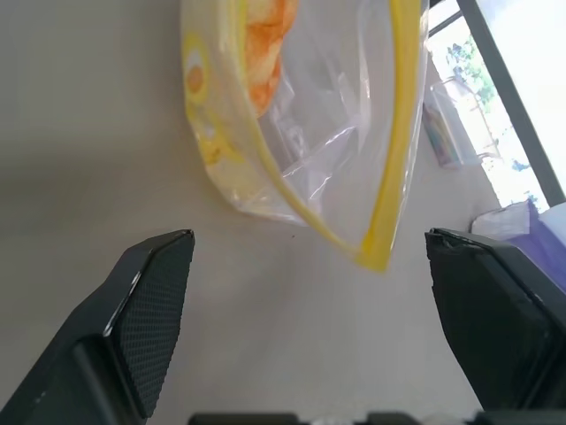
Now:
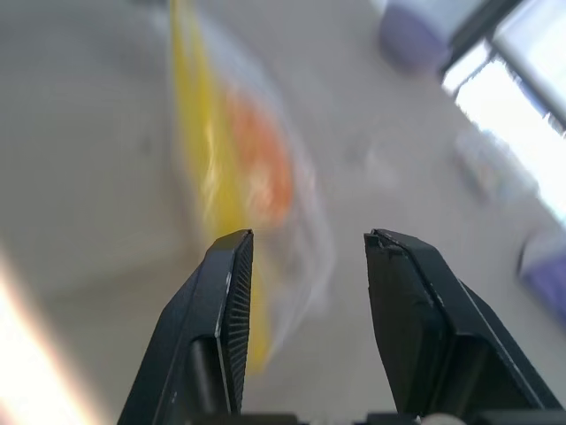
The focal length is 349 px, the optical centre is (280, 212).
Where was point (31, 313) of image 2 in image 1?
out of view
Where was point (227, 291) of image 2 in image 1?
on the gripper
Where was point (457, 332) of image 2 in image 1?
on the gripper
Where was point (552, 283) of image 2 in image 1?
hidden
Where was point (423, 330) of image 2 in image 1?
on the gripper
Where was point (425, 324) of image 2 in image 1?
on the gripper
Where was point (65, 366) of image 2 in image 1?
out of view
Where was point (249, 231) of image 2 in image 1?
on the gripper
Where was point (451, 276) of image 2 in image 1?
on the gripper
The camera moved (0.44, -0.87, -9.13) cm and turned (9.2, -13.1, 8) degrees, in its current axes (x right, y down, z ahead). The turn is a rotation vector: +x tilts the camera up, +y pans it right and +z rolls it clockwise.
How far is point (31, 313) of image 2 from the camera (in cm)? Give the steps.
Same point in image 1: out of view, so can't triangulate
Depth ≈ 15.0 cm
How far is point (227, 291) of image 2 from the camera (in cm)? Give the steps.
Same point in image 1: it moves with the camera, so can't triangulate
Depth ≈ 6.7 cm
